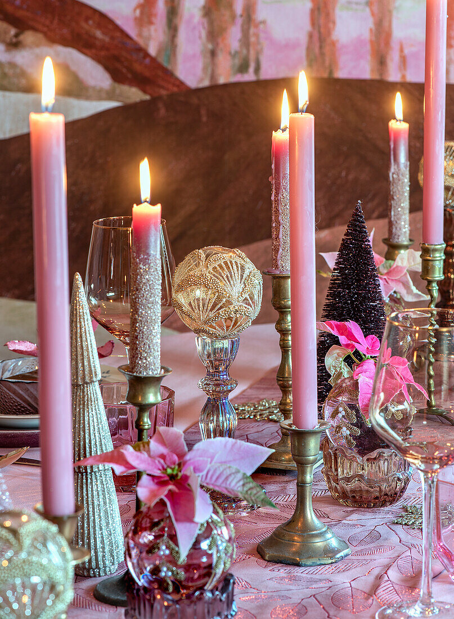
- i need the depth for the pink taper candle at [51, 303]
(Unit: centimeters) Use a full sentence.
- The estimated depth of the pink taper candle at [51, 303] from the camera is 74.0 cm.
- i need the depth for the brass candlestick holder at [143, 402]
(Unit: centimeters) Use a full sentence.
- The estimated depth of the brass candlestick holder at [143, 402] from the camera is 80.4 cm.
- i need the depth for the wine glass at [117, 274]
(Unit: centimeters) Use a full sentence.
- The estimated depth of the wine glass at [117, 274] from the camera is 104.1 cm.
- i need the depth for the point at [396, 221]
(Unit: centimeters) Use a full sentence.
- The estimated depth of the point at [396, 221] from the camera is 132.2 cm.
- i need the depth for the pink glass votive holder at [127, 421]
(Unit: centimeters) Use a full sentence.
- The estimated depth of the pink glass votive holder at [127, 421] from the camera is 104.9 cm.
